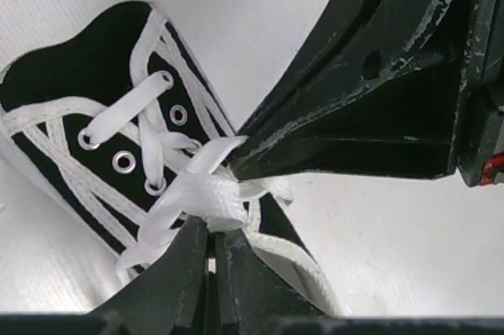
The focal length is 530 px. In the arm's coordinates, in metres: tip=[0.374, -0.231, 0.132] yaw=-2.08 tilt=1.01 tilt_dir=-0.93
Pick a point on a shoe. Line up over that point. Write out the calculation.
Shoe: pixel (60, 52)
Going straight down, the gripper lands at: (129, 209)
Error right in the picture ≈ -0.020 m
Error up in the picture ≈ 0.061 m
Picture right, in the arm's axes = (cos(yaw), sin(yaw)) = (cos(-2.08), sin(-2.08)) = (-0.487, -0.873)
Picture up, in the arm's axes = (-sin(yaw), cos(yaw)) = (0.873, -0.487)
Move = error right * picture right + error up * picture up = -0.020 * (-0.487, -0.873) + 0.061 * (0.873, -0.487) = (0.063, -0.012) m
Target = tip + move = (0.374, -0.231) + (0.063, -0.012) = (0.437, -0.243) m
Length of the move = sqrt(0.063^2 + (-0.012)^2) = 0.064 m
Lined up before the move (within 0.02 m)? 0.064 >= 0.02, so no
